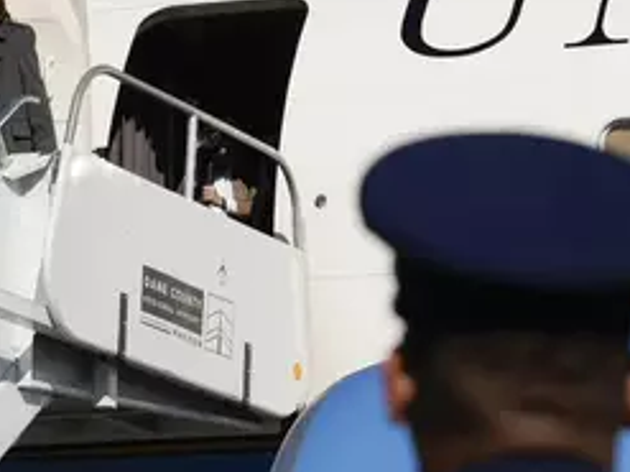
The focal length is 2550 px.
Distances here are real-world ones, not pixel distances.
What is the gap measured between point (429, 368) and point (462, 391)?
0.04m

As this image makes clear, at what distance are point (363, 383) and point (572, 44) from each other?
11.3 feet

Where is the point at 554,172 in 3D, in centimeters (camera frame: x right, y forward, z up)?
(19, 204, 5)

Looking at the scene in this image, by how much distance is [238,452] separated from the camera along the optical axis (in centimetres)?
1063

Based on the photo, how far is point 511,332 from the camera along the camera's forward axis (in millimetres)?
2011

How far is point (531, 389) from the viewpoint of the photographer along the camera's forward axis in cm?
200

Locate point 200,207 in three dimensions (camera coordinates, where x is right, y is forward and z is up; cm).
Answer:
(-43, 965, 11)

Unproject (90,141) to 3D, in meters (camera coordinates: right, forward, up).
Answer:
(-1.00, 11.51, 0.42)

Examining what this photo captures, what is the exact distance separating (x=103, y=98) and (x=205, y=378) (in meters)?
2.46

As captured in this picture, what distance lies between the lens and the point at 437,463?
2049 mm

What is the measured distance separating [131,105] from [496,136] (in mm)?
9738

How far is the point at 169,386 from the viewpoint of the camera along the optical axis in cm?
973

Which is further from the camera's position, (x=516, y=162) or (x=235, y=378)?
(x=235, y=378)

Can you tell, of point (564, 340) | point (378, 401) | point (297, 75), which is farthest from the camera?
point (297, 75)

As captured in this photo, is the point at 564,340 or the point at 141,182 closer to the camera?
the point at 564,340

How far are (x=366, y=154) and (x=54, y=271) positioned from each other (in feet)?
7.69

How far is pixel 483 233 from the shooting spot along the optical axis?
1.99 meters

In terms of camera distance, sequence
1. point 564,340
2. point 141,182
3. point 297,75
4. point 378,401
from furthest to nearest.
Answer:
point 297,75 > point 141,182 > point 378,401 > point 564,340

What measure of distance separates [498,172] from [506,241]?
3.0 inches

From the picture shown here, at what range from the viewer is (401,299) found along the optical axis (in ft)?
6.86

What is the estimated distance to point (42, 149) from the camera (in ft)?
33.1

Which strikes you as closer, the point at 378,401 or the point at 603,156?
the point at 603,156

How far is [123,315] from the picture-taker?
9.19 metres
